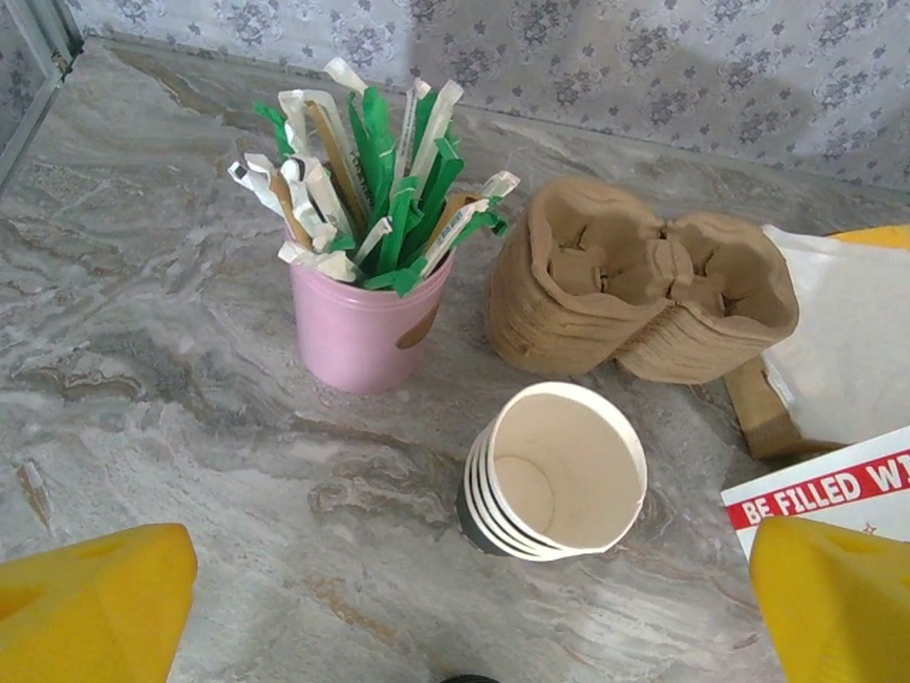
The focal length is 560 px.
Input: If a bug swapped left and right in a detector, which object would it wrongly call the right one, the pink cup or the brown pulp cup carrier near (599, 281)?
A: the brown pulp cup carrier
B: the pink cup
Output: B
Input: To pass between the pink cup and the brown pulp cup carrier without going around either, which side of the brown pulp cup carrier should the fingers skim past, left or right?
A: right
B: left
Output: B
